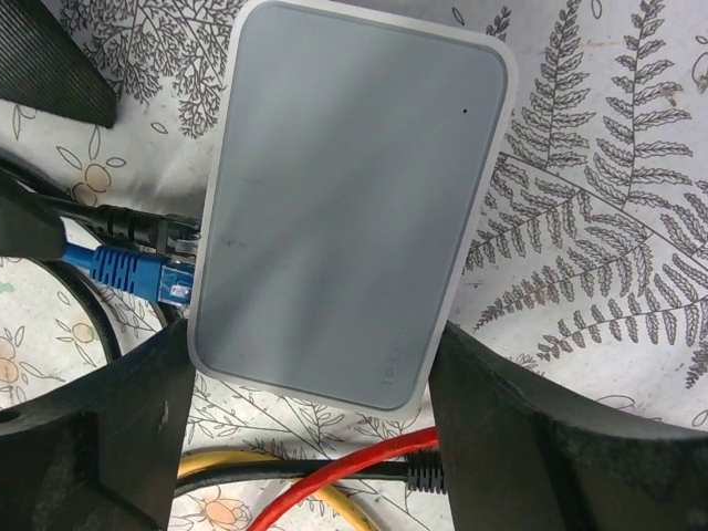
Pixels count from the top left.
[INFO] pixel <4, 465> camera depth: 2.1 in
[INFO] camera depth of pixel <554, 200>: 5.7 in
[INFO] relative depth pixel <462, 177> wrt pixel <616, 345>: -1.3 in
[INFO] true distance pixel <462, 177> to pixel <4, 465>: 4.2 in
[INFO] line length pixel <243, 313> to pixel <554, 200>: 3.7 in
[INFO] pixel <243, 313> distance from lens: 5.1 in
